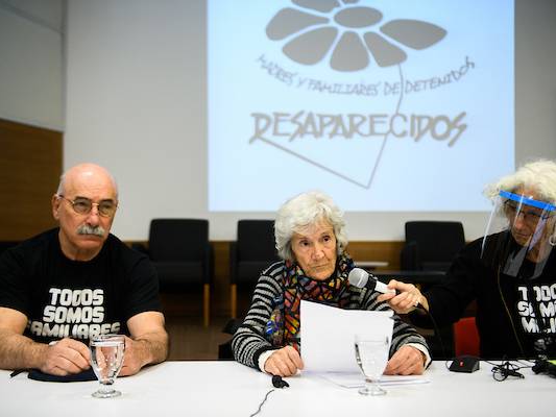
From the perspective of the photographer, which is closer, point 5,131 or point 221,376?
point 221,376

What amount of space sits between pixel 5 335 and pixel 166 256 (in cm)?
404

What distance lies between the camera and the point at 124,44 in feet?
20.3

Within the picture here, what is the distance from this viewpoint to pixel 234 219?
241 inches

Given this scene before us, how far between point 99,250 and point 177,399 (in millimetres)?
933

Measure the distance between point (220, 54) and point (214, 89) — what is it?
1.19 feet

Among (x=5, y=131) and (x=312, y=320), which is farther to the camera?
(x=5, y=131)

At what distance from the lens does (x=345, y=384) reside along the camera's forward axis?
151 centimetres

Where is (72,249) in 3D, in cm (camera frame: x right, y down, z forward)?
(-74, 15, 208)

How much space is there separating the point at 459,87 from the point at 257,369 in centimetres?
500

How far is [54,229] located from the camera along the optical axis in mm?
2198

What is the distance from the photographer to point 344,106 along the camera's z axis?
596cm

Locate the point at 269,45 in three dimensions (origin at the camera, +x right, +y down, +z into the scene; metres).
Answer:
(-0.09, -1.70, 6.00)

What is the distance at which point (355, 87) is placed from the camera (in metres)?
6.00

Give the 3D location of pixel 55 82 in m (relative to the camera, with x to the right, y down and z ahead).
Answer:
(-2.36, -1.33, 6.12)

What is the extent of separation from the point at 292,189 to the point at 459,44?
2301 mm

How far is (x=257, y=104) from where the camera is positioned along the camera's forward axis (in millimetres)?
5965

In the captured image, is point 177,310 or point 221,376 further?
point 177,310

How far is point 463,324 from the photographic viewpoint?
232cm

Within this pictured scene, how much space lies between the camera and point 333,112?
596 centimetres

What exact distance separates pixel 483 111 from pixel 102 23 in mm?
4140
